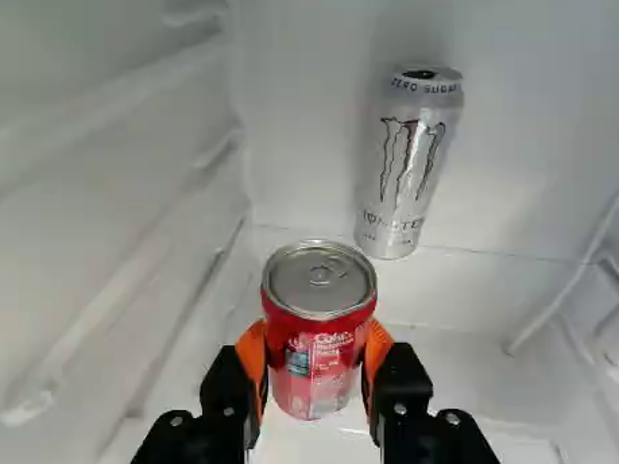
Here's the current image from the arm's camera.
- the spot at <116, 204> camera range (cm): 17.4
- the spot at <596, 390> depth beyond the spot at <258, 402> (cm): 14.4
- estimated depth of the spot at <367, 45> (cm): 29.2
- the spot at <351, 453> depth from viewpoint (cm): 29.5
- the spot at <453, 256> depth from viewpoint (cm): 36.1
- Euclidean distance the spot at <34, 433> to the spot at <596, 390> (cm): 42.2
